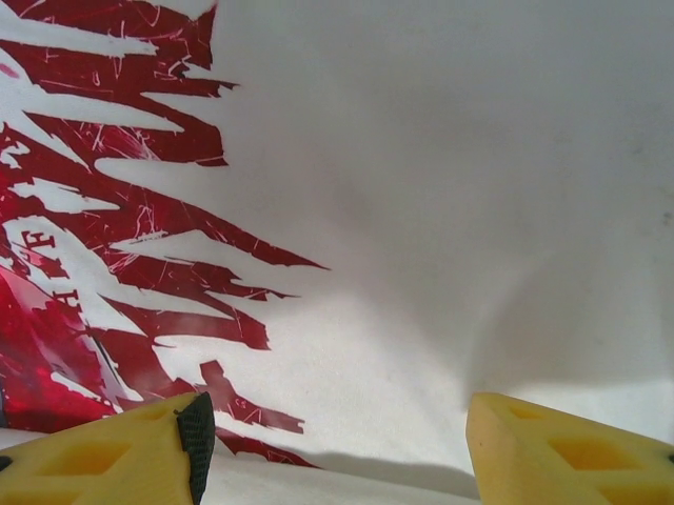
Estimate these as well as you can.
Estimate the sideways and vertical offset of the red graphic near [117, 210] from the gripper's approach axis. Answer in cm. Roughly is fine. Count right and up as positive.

-6, 4

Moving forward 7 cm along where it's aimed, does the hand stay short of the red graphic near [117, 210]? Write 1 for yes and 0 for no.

0

